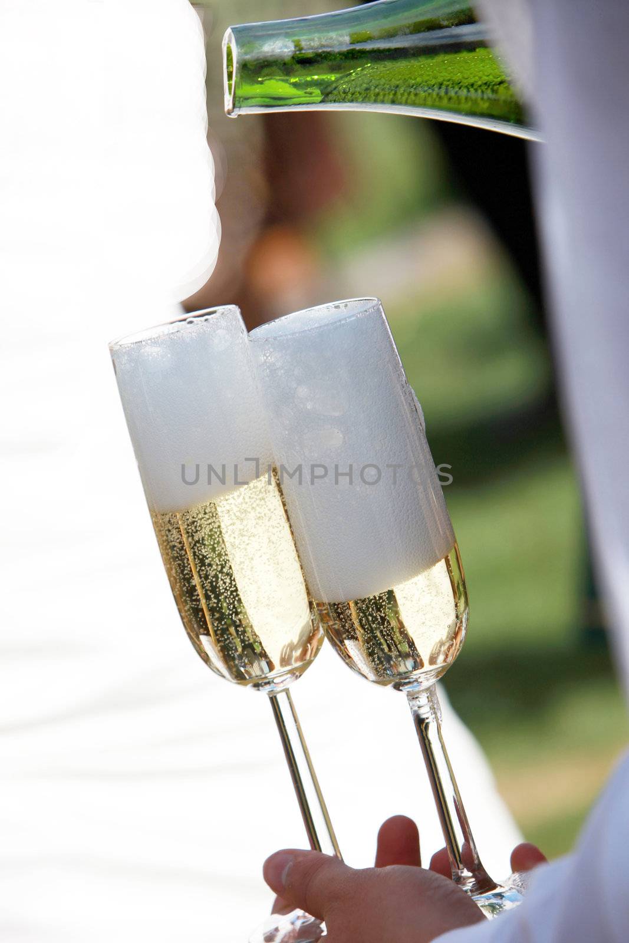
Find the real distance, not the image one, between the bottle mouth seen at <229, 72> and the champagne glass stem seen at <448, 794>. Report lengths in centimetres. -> 25.1
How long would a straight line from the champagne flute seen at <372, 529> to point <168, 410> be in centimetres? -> 8.5
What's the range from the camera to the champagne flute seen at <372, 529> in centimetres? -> 51.2
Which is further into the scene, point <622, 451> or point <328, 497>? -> point <328, 497>
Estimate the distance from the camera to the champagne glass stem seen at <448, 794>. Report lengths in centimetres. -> 51.8
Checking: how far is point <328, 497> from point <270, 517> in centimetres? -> 2.9
